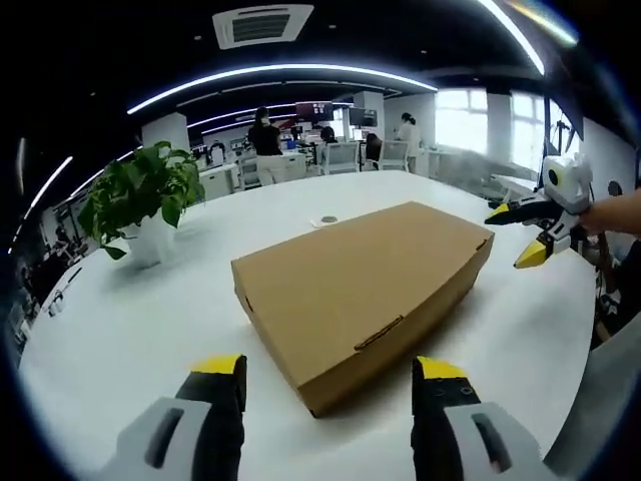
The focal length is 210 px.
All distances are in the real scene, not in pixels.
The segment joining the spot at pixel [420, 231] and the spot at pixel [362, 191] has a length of 21.0 inches.
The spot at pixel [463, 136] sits 134.6 inches from the camera.
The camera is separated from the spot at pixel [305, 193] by 29.5 inches.
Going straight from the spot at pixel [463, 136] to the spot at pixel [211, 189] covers 199.4 inches.
